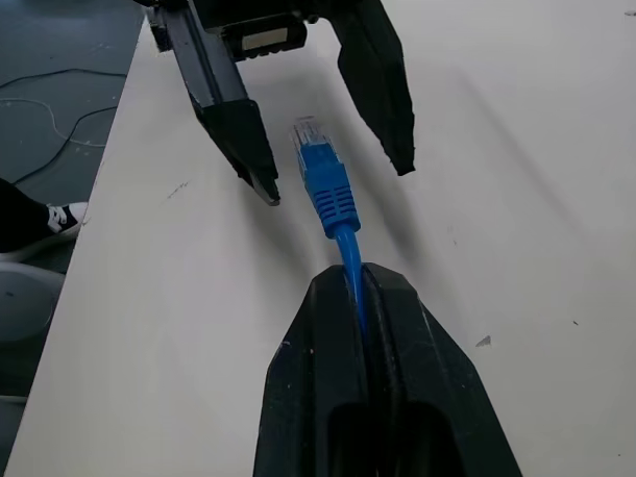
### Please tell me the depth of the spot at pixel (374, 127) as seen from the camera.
Roughly 6.2 inches from the viewpoint.

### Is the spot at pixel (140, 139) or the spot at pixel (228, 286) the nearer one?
The spot at pixel (228, 286), by the look of it.

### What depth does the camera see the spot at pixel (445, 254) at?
It's roughly 7.0 inches from the lens.

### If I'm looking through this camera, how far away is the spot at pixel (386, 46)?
Approximately 5.5 inches.

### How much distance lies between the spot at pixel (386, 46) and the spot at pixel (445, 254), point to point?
I'd say 3.4 inches.

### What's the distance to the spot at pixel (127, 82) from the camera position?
That's 10.1 inches.

